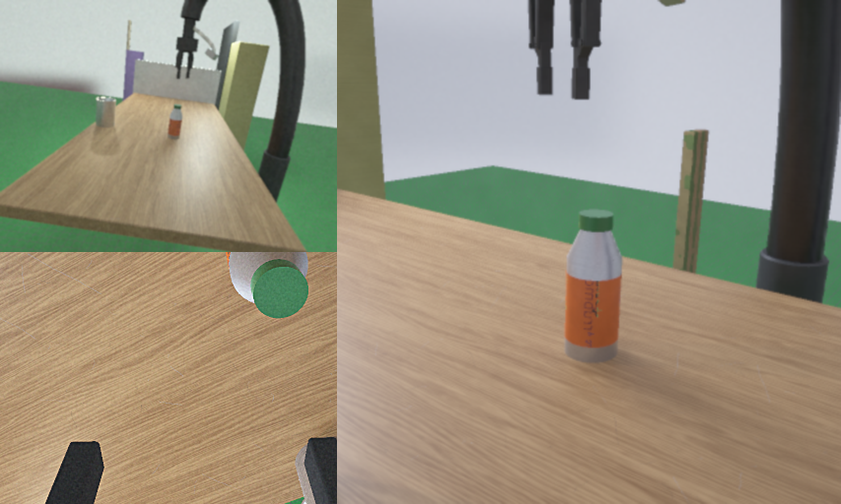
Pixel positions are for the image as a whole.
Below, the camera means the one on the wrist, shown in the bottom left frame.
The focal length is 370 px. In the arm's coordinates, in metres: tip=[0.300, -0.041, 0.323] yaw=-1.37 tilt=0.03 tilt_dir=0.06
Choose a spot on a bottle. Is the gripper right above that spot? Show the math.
Bottle: at (265, 261)
Going straight down, the gripper lands at: (203, 253)
Error right in the image ≈ 0.034 m
Error up in the image ≈ 0.029 m, ignoring height (the point only appears below the landing spot because of the viewpoint)
Image right, in the arm's axes = (cos(yaw), sin(yaw)) = (cos(-1.37), sin(-1.37)) = (0.199, -0.980)
Image up, in the arm's axes = (-sin(yaw), cos(yaw)) = (0.980, 0.199)
Move = error right × image right + error up × image up = 0.034 × (0.199, -0.980) + 0.029 × (0.980, 0.199) = (0.035, -0.028) m
Goal = tip + move = (0.300, -0.041) + (0.035, -0.028) = (0.335, -0.069) m
Length of the move = √(0.035² + (-0.028)²) = 0.045 m
Lined up (within 0.02 m)? 0.045 ≥ 0.02, so no
